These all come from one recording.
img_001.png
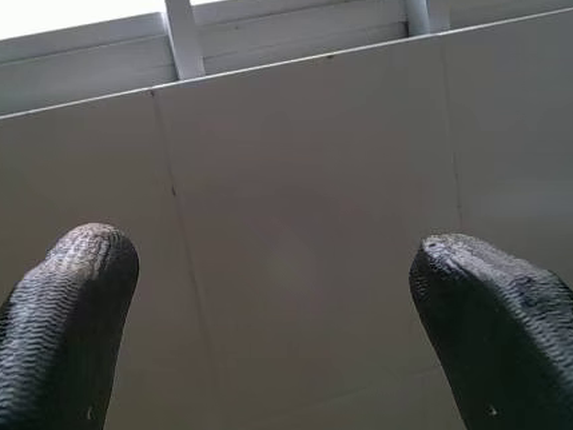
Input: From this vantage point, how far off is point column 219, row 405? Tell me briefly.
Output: I'd say 0.382 metres.
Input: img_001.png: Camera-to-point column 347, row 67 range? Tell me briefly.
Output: I'd estimate 0.355 metres.
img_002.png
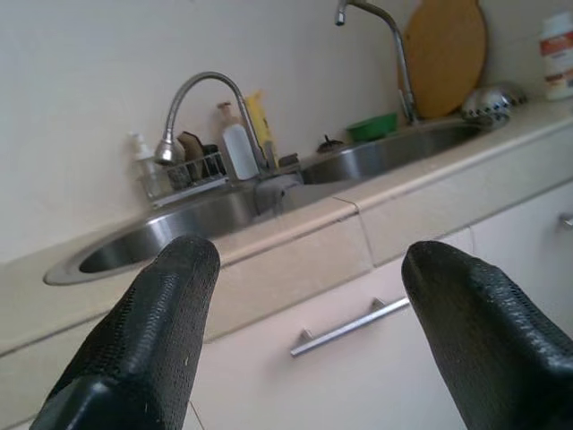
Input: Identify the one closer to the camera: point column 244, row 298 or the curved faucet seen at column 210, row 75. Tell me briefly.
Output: Point column 244, row 298 is nearer.
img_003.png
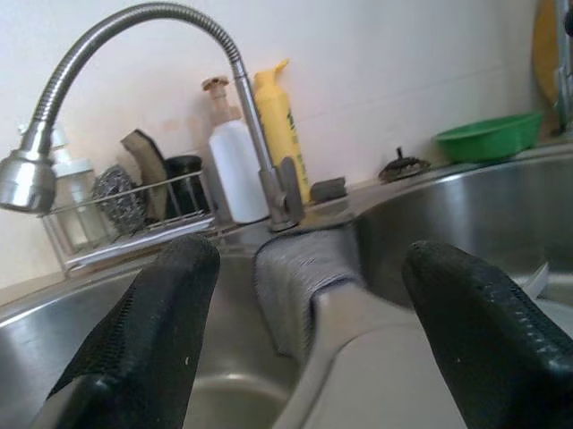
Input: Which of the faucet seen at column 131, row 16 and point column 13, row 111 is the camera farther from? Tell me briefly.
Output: Point column 13, row 111 is further.
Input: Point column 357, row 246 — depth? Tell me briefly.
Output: The depth is 0.396 metres.
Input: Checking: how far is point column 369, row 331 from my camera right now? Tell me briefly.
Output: It's roughly 0.199 metres from the lens.
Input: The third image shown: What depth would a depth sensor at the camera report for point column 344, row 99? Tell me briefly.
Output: Around 0.547 metres.
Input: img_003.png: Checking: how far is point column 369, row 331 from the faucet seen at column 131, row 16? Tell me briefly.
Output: ~0.322 metres
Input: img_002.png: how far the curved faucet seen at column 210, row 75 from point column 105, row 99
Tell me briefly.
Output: Close to 0.277 metres.
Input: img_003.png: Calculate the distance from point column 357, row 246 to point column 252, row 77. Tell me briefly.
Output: Looks like 0.282 metres.
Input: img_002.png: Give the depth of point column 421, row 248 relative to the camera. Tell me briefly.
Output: The depth is 0.096 metres.
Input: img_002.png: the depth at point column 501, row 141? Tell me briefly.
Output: It's 0.465 metres away.
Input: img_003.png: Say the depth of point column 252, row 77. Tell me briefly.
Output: Somewhere near 0.511 metres.
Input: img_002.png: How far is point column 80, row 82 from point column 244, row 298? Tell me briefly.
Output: Close to 0.717 metres.
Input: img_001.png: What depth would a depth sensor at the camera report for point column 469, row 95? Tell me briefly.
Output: Roughly 0.382 metres.
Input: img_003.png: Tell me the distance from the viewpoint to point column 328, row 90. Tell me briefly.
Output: Depth: 0.539 metres.
